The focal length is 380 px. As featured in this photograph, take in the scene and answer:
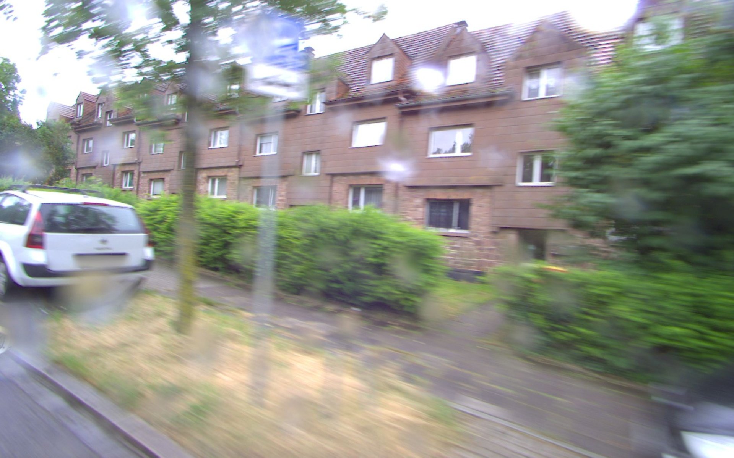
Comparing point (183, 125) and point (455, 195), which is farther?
point (455, 195)

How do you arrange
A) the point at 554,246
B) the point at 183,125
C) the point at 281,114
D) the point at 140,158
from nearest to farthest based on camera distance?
the point at 281,114 → the point at 183,125 → the point at 554,246 → the point at 140,158

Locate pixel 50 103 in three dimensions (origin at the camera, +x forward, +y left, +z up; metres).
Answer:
(34.48, 29.09, 11.97)

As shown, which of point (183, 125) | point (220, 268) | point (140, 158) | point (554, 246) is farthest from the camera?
point (140, 158)

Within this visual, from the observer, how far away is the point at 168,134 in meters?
4.45

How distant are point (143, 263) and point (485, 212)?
34.9ft

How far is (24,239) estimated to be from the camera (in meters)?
4.78

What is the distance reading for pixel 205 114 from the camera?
4136 mm

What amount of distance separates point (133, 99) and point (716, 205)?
7.14 m

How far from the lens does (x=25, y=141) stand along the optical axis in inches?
823

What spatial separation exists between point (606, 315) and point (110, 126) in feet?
109

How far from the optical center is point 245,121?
5.15 metres

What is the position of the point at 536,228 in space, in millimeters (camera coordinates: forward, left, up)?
(12162, -5422, 340)

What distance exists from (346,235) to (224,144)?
17.3m

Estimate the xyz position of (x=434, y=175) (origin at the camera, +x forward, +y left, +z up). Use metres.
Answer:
(14.01, -2.43, 2.28)

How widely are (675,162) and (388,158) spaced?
11.3 m

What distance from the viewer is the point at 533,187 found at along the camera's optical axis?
40.2 feet

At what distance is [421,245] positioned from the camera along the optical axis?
241 inches

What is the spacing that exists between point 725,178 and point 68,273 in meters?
7.61

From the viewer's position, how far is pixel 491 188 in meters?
13.1

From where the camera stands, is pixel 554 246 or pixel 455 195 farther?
pixel 455 195

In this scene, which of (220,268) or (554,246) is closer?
(220,268)

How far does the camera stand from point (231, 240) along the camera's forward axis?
8263 mm
